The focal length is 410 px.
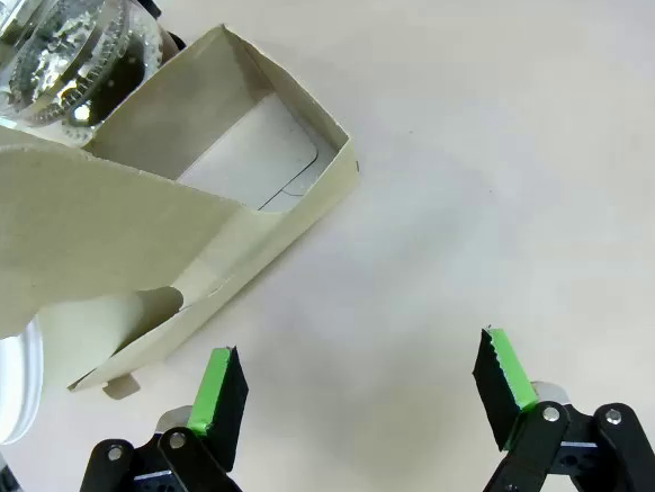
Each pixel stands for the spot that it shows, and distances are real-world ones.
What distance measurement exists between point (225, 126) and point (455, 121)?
0.145m

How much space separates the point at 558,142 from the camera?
0.224 metres

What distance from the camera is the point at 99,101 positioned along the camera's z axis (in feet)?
0.564

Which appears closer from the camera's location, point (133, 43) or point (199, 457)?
point (199, 457)

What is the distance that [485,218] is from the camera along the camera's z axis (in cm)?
22.9

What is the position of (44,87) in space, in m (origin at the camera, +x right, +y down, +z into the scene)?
(-0.134, -0.075, 0.149)

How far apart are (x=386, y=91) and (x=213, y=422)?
0.215m

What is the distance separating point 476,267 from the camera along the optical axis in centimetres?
22.8

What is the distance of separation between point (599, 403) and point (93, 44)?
0.352 metres

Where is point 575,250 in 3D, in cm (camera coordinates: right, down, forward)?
(15.2, 0.3, 21.9)

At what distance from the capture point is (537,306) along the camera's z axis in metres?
0.221

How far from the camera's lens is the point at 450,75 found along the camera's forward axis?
23.7cm

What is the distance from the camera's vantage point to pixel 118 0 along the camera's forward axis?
157 mm

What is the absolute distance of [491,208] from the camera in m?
0.229

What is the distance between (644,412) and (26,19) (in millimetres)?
421

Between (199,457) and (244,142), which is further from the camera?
(244,142)

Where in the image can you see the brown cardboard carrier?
(145, 220)

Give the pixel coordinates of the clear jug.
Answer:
[66,52]

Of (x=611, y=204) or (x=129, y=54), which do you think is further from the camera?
(x=611, y=204)
